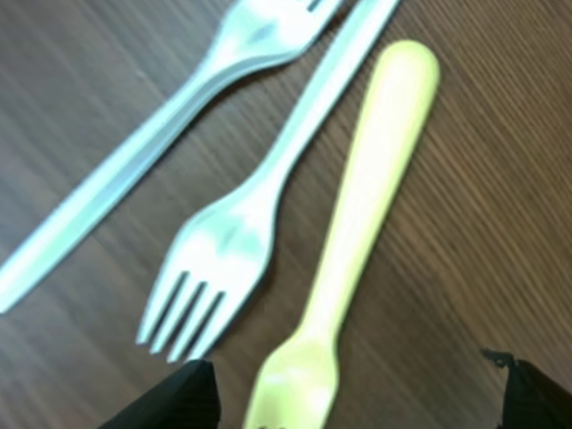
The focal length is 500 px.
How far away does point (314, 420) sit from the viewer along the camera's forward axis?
166 millimetres

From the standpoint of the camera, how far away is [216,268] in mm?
163

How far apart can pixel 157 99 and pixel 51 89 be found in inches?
1.31

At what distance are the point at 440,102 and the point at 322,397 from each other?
11.0 cm

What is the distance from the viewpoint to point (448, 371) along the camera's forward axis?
17.0cm

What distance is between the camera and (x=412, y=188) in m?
0.171

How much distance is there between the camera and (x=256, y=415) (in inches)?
6.58

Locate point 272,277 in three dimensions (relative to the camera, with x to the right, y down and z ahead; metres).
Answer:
(-0.004, 0.021, 0.171)

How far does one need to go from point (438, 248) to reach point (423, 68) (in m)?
0.063

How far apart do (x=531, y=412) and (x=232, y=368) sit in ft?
0.369

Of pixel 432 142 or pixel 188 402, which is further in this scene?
pixel 432 142

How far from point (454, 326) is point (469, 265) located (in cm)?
2.2

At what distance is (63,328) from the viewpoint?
0.566 feet

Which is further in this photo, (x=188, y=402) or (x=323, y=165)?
(x=323, y=165)

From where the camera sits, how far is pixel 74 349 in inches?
6.78

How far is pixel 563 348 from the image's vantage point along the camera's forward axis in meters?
0.170

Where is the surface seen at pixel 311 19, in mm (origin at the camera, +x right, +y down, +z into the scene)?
(9, -67, 171)

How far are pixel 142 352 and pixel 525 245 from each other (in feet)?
0.448

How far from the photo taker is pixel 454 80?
17.2 centimetres

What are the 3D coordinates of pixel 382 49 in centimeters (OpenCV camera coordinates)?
(3.4, -5.8, 17.2)

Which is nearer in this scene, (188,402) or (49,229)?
(188,402)
